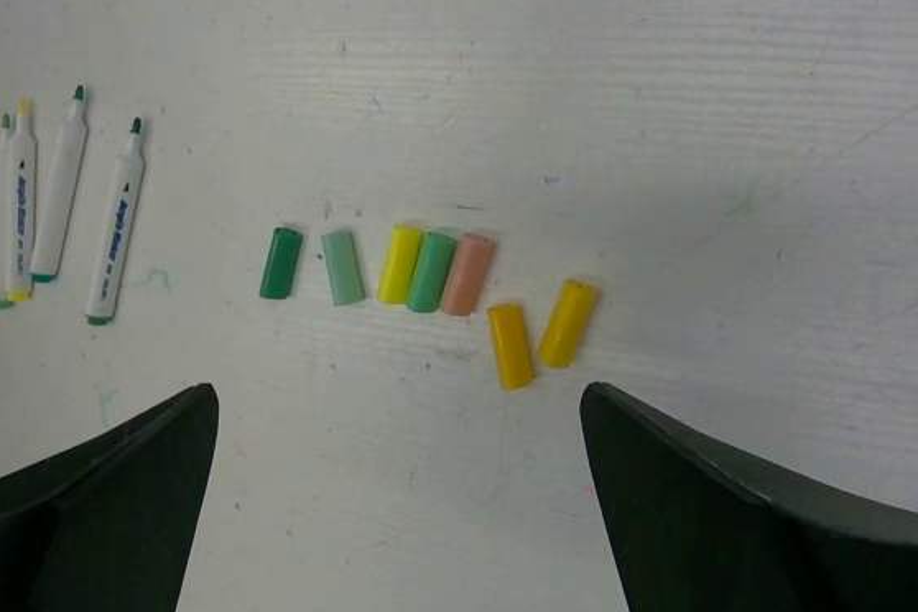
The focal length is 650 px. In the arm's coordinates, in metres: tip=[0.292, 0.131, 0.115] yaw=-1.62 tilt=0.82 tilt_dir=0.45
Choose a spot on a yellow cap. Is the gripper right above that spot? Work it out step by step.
Yellow cap: at (576, 303)
Going straight down, the gripper lands at: (529, 288)
Offset right in the image ~ 0.019 m
Offset up in the image ~ -0.002 m
Image right, in the arm's axes = (cos(yaw), sin(yaw)) = (cos(-1.62), sin(-1.62)) = (-0.049, -0.999)
Image up, in the arm's axes = (-sin(yaw), cos(yaw)) = (0.999, -0.049)
Move = offset right * image right + offset up * image up = 0.019 * (-0.049, -0.999) + (-0.002) * (0.999, -0.049) = (-0.003, -0.019) m
Goal = tip + move = (0.292, 0.131) + (-0.003, -0.019) = (0.289, 0.112) m
Length of the move = sqrt((-0.003)**2 + (-0.019)**2) = 0.019 m
Lined up (within 0.02 m)? 0.019 < 0.02, so yes
